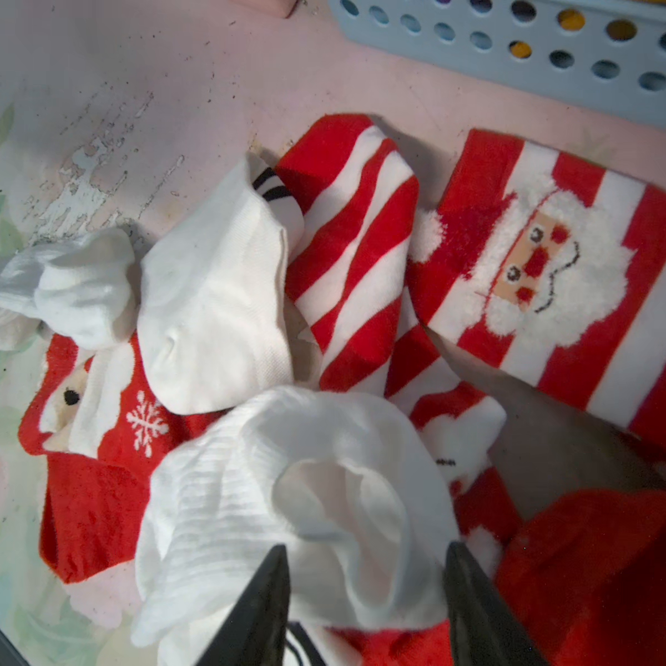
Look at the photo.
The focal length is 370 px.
Q1. Are my finger tips less than 4 cm off from the bunched white sock seen at 281,489? Yes or no?
A1. Yes

